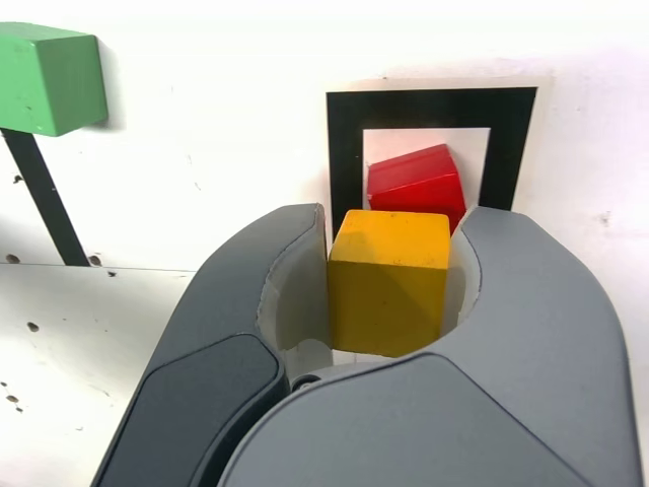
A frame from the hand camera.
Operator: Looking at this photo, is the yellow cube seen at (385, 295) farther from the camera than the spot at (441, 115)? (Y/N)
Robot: N
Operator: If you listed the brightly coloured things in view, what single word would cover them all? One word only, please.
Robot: Blocks
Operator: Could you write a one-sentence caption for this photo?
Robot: A grey gripper holds a yellow block near a red block inside a black square outline, with a green block off to the left.
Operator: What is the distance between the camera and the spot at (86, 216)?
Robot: 25.0 cm
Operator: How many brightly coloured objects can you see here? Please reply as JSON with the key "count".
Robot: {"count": 3}
